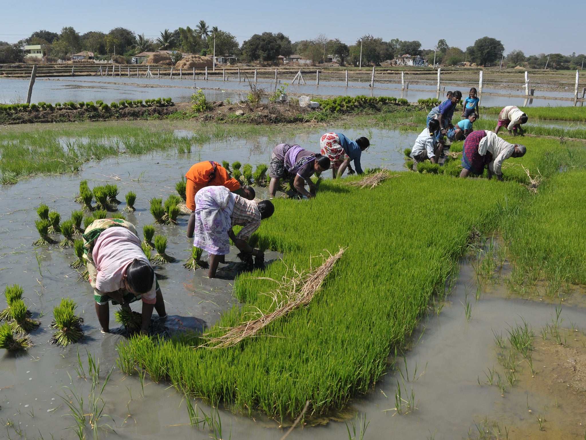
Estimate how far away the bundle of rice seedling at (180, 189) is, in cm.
682.0
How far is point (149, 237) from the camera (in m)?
5.062
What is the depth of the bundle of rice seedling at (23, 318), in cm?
352.9
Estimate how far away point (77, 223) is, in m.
5.398
